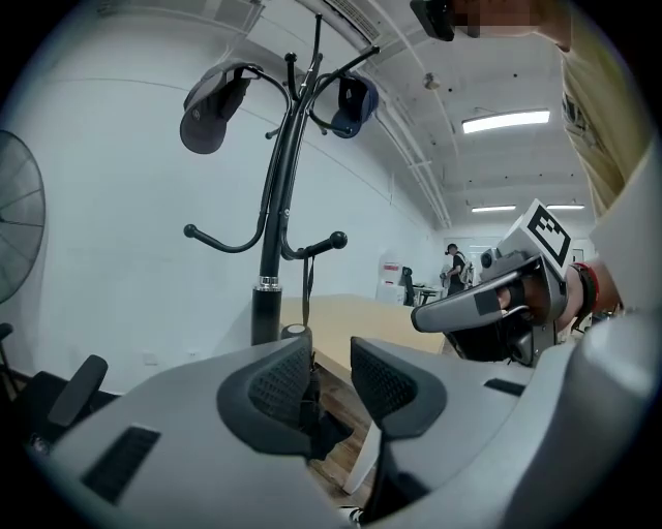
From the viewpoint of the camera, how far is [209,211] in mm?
811

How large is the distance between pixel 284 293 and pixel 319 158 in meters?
1.344

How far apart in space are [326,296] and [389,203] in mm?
1902

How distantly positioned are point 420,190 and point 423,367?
4220 millimetres

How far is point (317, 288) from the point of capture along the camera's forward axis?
4.774ft

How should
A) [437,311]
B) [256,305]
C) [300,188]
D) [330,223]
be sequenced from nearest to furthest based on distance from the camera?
[437,311]
[256,305]
[300,188]
[330,223]

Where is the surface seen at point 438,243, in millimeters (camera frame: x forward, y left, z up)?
(4901, -3811, 708)

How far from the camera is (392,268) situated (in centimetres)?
211.1

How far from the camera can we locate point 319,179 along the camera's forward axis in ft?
4.650

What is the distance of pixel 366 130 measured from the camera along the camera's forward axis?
194.9cm

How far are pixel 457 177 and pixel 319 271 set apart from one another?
4.712 metres

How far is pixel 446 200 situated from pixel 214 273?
19.243 feet

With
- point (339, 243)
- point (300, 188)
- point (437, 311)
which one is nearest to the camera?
point (437, 311)

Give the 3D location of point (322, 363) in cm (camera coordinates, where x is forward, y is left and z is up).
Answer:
(47.7, 2.9, -34.1)

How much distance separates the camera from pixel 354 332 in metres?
0.689

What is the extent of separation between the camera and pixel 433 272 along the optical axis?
4676 mm

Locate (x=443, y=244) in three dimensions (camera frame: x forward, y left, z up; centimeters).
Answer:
(482.6, -398.3, 67.0)

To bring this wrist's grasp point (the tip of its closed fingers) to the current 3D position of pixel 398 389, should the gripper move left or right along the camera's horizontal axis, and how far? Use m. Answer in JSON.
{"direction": "right", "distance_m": 0.026}

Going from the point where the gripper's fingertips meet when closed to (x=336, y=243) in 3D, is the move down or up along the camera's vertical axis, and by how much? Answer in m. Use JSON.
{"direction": "up", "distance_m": 0.077}

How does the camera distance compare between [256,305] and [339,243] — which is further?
[256,305]

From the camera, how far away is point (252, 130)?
92.9cm

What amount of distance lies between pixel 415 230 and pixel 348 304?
2.982 m

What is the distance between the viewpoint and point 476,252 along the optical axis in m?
4.193

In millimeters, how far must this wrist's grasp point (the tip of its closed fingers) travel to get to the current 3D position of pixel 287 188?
252

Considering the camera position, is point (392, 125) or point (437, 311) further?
point (392, 125)

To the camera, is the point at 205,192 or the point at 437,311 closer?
the point at 437,311

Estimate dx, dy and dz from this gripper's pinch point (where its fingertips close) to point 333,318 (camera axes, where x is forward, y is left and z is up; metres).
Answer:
(0.758, -0.008, -0.267)
